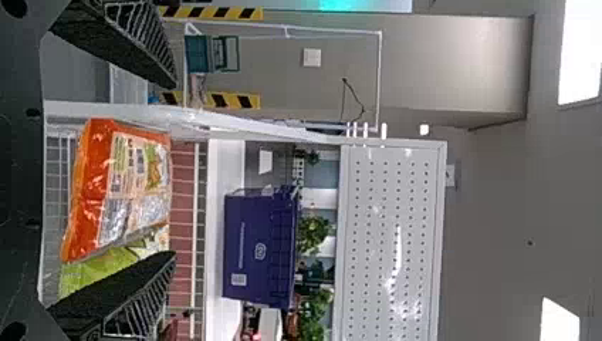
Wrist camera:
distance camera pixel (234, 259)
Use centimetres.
143.9 cm
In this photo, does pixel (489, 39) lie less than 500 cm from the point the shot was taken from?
yes
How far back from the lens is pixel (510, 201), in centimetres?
226.1 cm
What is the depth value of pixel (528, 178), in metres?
2.081 m
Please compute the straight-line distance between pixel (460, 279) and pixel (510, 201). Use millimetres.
1079 mm
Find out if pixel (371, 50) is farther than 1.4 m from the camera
yes
